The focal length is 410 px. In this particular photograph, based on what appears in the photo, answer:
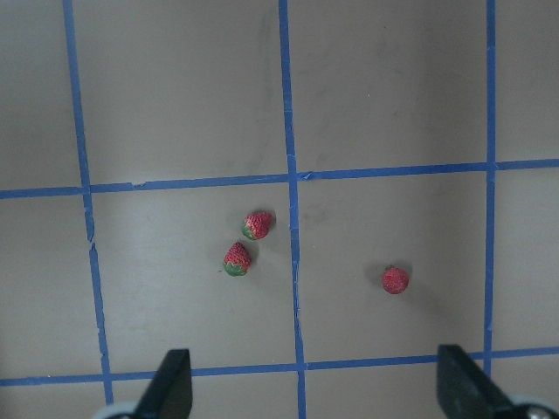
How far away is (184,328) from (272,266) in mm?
134

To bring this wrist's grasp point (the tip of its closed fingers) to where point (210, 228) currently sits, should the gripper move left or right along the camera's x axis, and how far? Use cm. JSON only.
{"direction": "left", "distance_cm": 9.7}

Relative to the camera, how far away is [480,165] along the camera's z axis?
0.482 m

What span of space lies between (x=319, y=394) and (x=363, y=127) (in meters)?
0.336

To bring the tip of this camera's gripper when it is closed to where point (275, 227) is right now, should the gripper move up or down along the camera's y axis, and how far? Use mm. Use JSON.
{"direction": "up", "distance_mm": 38}

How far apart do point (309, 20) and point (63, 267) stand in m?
0.410

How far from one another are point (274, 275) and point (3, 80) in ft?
1.263

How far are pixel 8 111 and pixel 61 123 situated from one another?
0.204 feet

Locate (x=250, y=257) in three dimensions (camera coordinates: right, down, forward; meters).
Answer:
(-0.037, 0.056, 0.491)

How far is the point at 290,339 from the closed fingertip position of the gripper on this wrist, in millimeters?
359

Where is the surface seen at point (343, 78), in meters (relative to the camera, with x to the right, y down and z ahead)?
(0.072, -0.153, 0.467)

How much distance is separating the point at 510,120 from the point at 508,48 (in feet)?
0.270

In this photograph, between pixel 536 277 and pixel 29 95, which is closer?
pixel 29 95

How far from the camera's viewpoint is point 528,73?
469 millimetres

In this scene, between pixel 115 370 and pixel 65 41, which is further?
pixel 115 370

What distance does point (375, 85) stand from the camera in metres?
0.469

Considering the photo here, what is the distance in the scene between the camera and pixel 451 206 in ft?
1.600

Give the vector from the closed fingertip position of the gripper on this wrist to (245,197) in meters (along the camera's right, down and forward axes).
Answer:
(-0.054, -0.073, 0.322)

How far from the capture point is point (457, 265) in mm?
497

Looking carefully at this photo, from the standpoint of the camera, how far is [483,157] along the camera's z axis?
18.92 inches

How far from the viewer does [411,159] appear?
48.0cm

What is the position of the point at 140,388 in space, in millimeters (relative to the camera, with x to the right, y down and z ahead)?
(-176, 223, 507)

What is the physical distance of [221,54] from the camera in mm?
462

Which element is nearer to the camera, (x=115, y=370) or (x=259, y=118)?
(x=259, y=118)

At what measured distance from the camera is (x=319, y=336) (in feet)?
1.657
